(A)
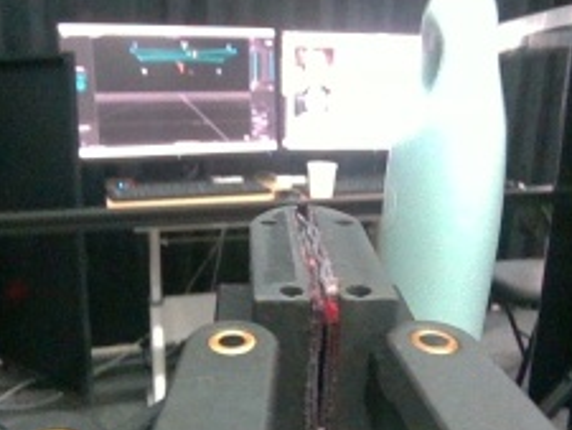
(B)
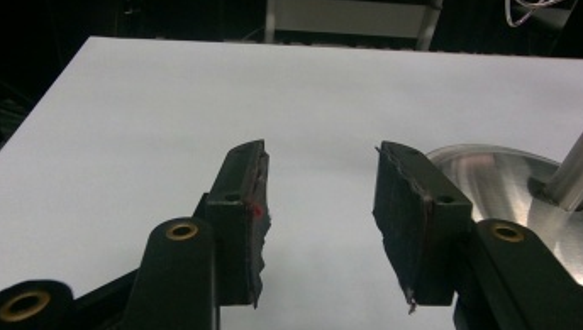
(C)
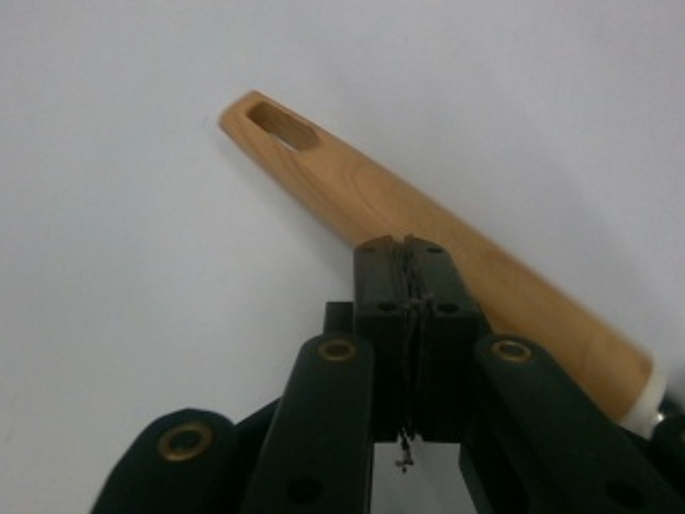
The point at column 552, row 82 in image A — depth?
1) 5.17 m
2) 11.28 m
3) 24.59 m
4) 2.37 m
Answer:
4
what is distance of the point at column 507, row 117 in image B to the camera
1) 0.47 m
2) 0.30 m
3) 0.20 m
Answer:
2
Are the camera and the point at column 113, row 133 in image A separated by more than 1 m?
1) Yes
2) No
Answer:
1
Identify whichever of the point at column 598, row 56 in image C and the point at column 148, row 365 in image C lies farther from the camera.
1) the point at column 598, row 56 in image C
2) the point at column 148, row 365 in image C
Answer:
1
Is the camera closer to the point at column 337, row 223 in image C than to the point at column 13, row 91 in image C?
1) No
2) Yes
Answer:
2
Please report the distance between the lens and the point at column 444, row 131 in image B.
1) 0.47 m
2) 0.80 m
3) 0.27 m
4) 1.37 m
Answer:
3
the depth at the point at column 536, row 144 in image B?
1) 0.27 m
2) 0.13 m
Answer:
1
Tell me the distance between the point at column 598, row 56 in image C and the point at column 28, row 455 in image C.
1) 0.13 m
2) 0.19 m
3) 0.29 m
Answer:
2
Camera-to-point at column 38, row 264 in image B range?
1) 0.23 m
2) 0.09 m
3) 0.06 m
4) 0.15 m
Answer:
4
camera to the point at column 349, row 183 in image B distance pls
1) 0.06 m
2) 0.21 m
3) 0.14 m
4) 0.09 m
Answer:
2
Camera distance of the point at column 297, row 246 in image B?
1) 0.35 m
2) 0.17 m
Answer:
2
